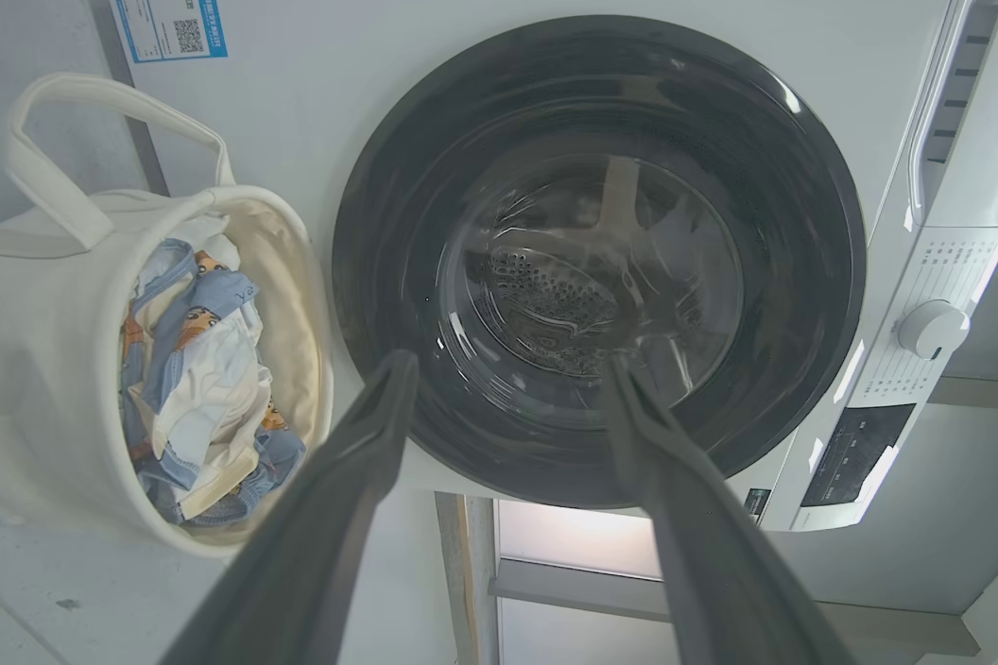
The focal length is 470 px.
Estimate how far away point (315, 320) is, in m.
0.504
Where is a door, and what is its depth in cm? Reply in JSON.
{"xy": [807, 269], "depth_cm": 39.5}
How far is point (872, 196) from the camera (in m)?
0.378
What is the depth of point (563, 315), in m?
0.517
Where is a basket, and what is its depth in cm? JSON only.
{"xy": [5, 363], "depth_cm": 26.6}
